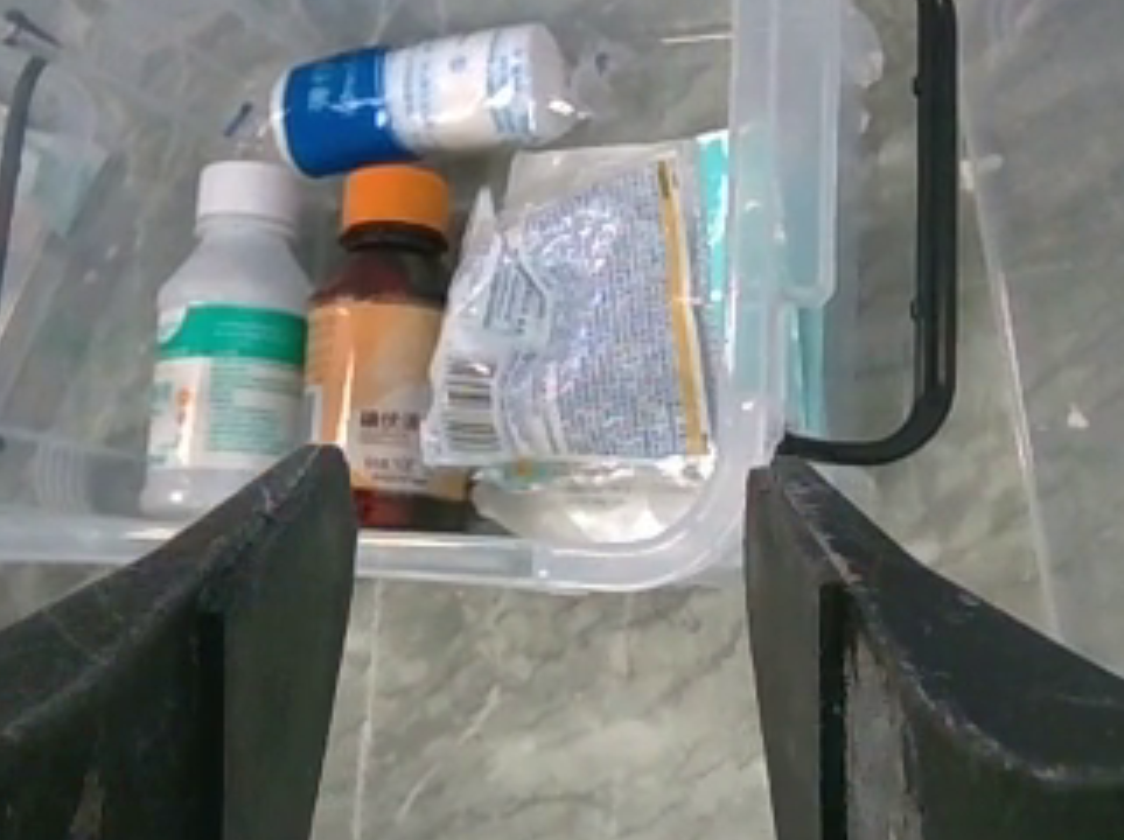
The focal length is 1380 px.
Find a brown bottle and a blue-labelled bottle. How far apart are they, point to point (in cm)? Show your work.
Brown bottle: pixel (383, 344), depth ≈ 35.1 cm
Blue-labelled bottle: pixel (418, 89), depth ≈ 37.6 cm
Gap across the image ≈ 6.9 cm
Depth gap = 37.6 - 35.1 = 2.5 cm
Distance = sqrt(gap across the image^2 + depth gap^2) = sqrt(6.9^2 + 2.5^2) = 7.3 cm
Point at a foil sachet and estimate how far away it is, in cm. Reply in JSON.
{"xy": [583, 320], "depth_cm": 32.7}
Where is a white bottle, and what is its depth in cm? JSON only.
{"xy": [232, 344], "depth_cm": 36.8}
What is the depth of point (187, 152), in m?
0.445
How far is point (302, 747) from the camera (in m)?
0.125
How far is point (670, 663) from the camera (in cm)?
35.0
